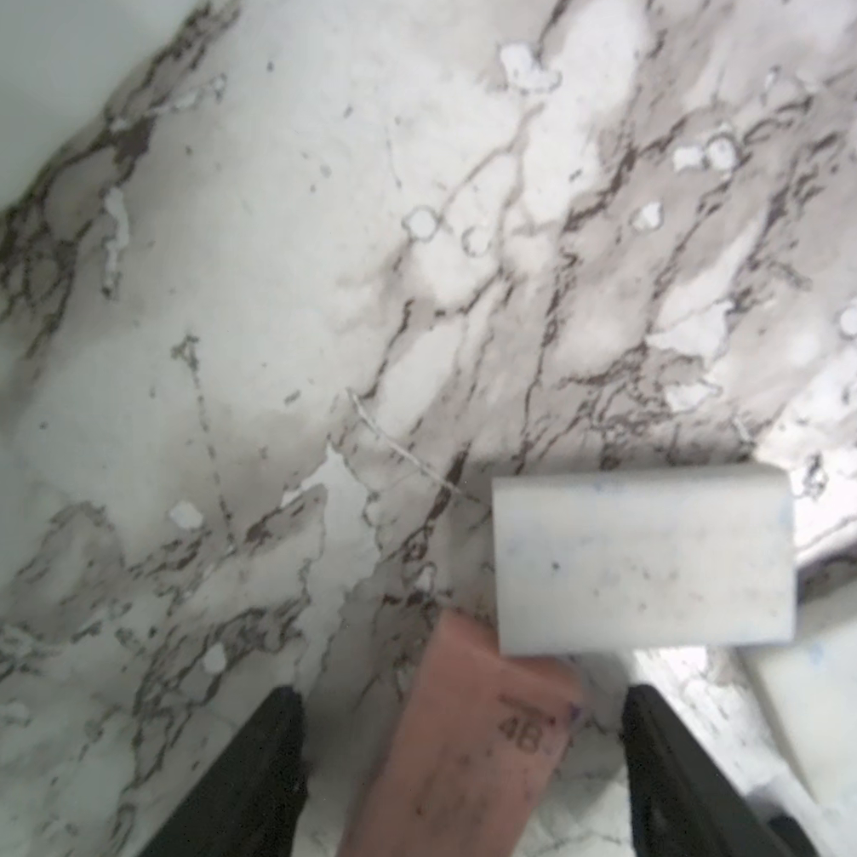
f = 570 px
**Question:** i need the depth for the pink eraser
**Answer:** 81 millimeters.

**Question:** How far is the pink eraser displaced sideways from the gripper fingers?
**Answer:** Right 4 millimeters.

